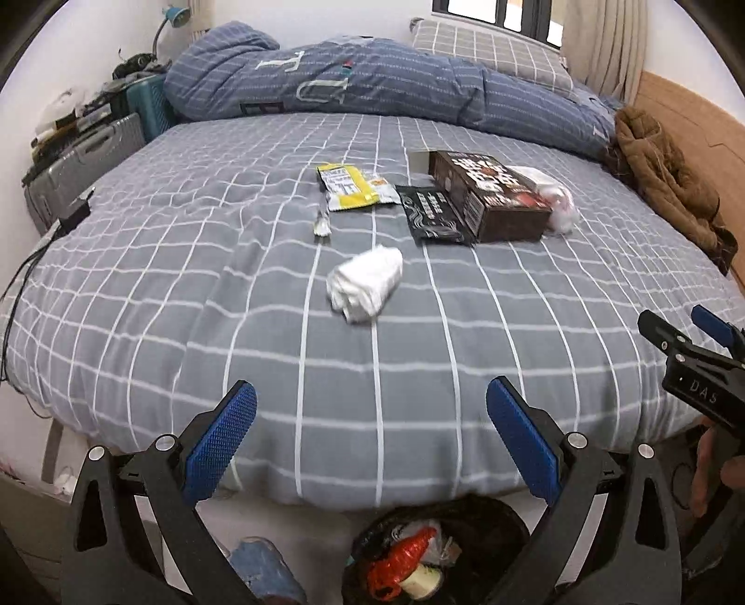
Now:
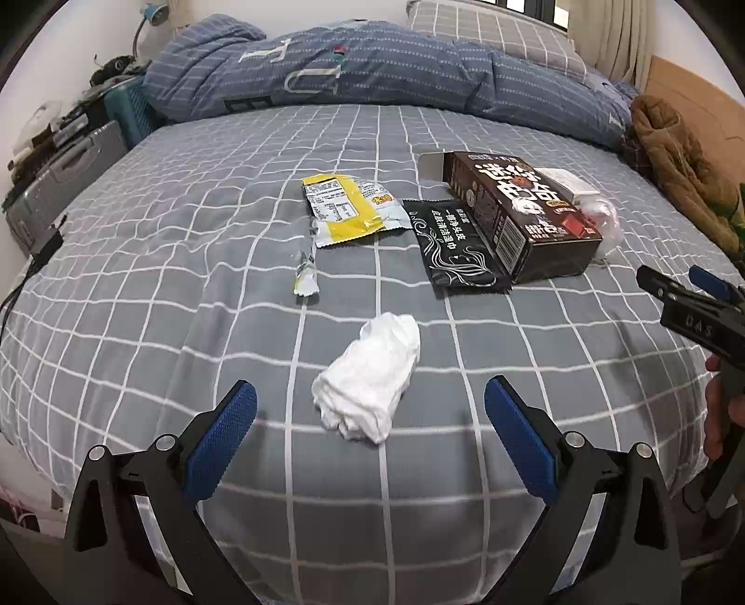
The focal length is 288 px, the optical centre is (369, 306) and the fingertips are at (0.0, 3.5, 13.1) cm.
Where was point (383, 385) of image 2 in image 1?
[376, 274]
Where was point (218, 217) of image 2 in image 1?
[247, 192]
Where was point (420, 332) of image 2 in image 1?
[403, 262]
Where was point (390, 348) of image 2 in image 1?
[381, 259]
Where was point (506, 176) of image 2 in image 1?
[476, 167]
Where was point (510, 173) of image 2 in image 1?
[480, 166]
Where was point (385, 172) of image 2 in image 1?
[383, 167]
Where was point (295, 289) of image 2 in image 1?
[314, 230]
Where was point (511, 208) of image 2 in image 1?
[475, 187]
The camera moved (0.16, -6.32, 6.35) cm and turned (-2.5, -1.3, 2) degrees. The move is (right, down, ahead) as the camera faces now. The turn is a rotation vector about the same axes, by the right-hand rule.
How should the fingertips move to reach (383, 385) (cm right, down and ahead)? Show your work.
Same point in image 1: (376, 274)
Lens distortion: small
With the camera's turn undone = (376, 274) rotated by (2.5, 1.3, -2) degrees = (381, 261)
Parallax in y = 261 - 385 = -124 px
Pixels from centre = 261 - 306 = -45 px
Depth = (focal length · move down - pixels from centre · move ahead) / parallax = (288 · (-6.32) - (-45) · 6.35) / (-124) = (-1820.16 - (-285.75)) / (-124) = -1534.41 / (-124) = 12.4 cm
Right of the camera = (x - centre x) · depth / focal length = (383 - 369) · 12.4 / 288 = 0.6 cm
Down from the camera = (y - centre y) · depth / focal length = (385 - 306) · 12.4 / 288 = 3.4 cm
From the fingertips = (right, down, depth) - fingertips = (0.6, 3.4, 12.4) - (0.0, 3.5, 13.1) = (0.6, -0.1, -0.7) cm
Is that point where the fingertips would close? yes
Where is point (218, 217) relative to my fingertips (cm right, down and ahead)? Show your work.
Same point in image 1: (247, 192)
Lens distortion: too large to triangulate
Estimated depth ≈ 25.6 cm
Right of the camera ≈ -15.5 cm
Down from the camera ≈ -9.1 cm
From the fingertips = (right, down, depth) - fingertips = (-15.5, -9.1, 25.6) - (0.0, 3.5, 13.1) = (-15.5, -12.6, 12.5) cm
Is that point where the fingertips would close? no
